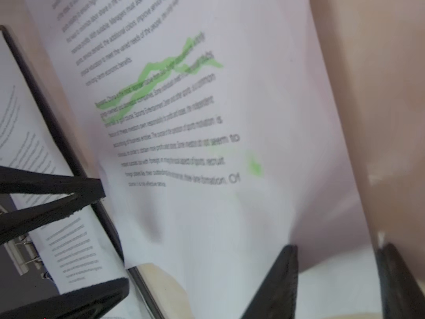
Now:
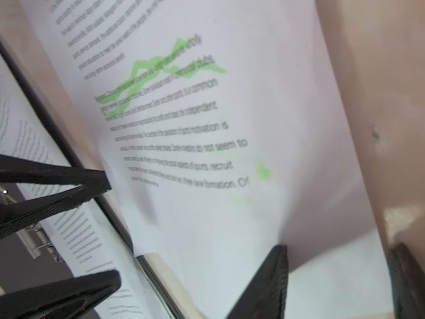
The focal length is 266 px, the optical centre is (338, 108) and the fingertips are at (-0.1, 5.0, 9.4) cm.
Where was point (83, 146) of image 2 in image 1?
[83, 156]
